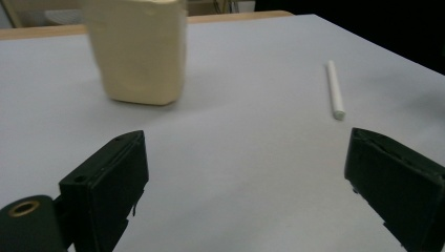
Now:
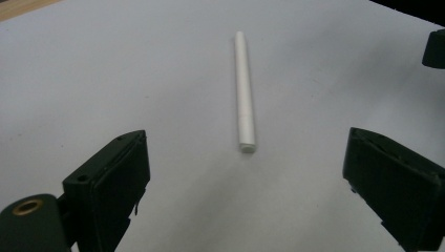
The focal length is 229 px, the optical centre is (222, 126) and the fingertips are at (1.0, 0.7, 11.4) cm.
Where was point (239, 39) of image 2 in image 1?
[331, 65]
